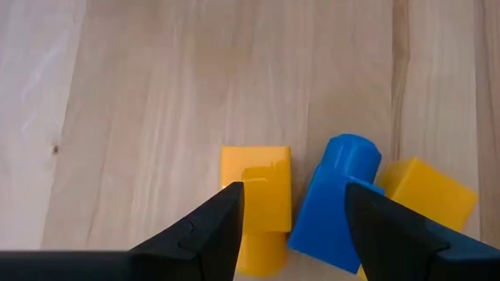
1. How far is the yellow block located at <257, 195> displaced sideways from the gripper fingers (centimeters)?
1.5 centimeters left.
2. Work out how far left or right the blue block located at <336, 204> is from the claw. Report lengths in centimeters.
1.9 centimeters right.
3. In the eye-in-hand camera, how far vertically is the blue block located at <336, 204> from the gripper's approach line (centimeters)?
0.7 centimeters down.
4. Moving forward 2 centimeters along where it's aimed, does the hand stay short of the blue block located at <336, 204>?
No.
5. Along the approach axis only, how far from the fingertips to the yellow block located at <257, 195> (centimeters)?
0.9 centimeters.
